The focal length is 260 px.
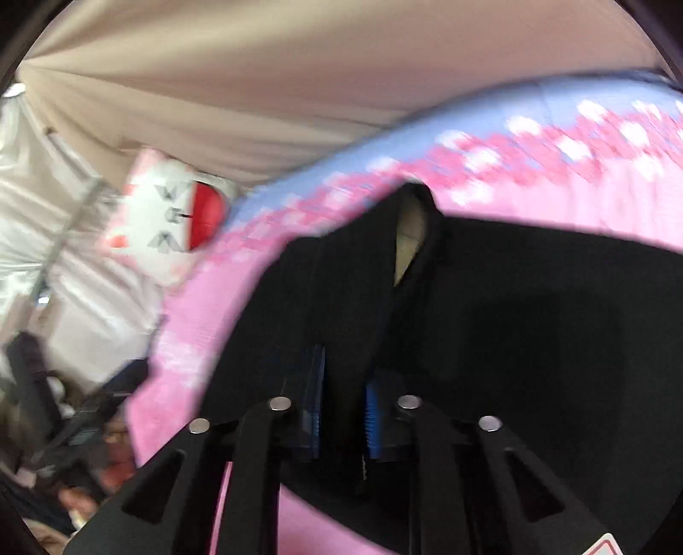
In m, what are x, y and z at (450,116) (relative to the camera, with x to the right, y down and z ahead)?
(0.144, -0.227, 0.277)

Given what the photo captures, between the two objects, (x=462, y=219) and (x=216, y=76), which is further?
(x=216, y=76)

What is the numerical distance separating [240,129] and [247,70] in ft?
0.564

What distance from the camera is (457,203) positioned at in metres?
0.204

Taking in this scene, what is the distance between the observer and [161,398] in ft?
1.137

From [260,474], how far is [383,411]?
43 millimetres

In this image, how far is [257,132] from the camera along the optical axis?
0.404 m

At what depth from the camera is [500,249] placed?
0.477ft

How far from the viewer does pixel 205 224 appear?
24.67 inches

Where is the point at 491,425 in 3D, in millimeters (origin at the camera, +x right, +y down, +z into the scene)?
(44, 41, 61)

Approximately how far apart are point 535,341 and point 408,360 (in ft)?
0.235

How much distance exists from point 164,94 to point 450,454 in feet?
1.968

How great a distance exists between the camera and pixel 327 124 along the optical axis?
0.367 m

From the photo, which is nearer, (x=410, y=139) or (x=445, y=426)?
(x=445, y=426)

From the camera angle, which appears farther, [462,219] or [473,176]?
[473,176]

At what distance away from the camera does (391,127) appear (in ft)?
1.170

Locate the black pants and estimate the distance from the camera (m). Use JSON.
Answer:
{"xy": [491, 320], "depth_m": 0.127}

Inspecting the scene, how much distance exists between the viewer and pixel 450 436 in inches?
2.37
